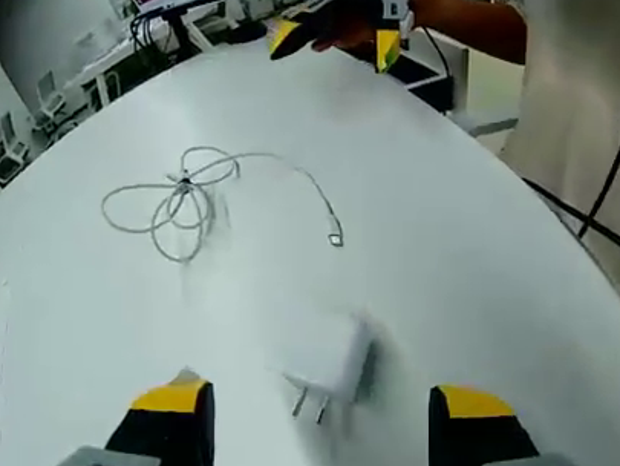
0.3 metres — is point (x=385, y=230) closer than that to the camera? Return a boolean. True
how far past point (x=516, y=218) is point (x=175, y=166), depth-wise 0.149 metres
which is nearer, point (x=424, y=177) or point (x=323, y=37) Point (x=424, y=177)
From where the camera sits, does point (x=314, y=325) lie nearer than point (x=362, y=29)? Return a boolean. True
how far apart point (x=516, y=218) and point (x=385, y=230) 0.099 metres
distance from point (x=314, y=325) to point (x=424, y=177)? 0.153 metres
